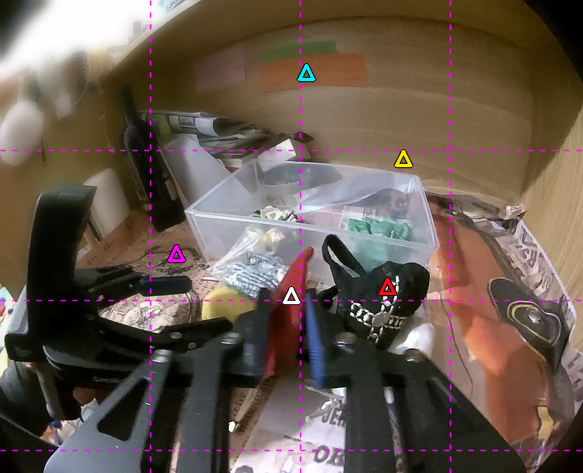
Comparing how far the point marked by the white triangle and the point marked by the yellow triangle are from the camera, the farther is the point marked by the yellow triangle.
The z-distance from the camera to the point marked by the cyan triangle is thirty-one centimetres.
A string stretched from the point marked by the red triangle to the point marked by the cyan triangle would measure thirty-nine centimetres.
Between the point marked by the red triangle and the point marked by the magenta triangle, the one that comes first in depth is the point marked by the red triangle.
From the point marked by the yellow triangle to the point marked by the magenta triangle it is forty centimetres.
